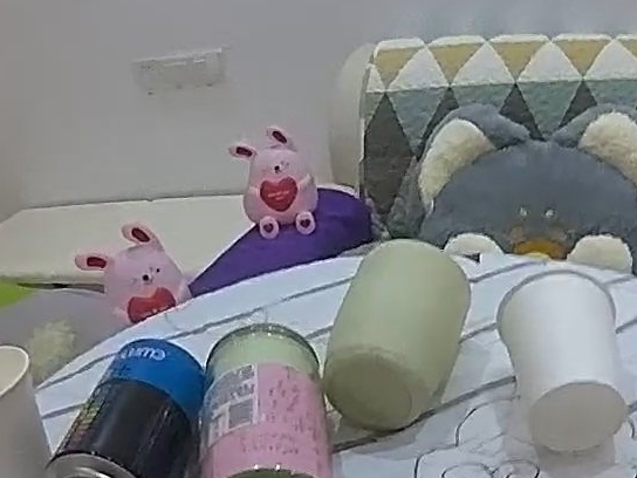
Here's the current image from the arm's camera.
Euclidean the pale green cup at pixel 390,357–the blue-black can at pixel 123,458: 151 millimetres
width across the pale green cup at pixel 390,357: 72 millimetres
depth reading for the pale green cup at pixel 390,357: 393 millimetres
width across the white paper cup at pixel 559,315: 56 millimetres
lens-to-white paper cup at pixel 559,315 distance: 386 millimetres
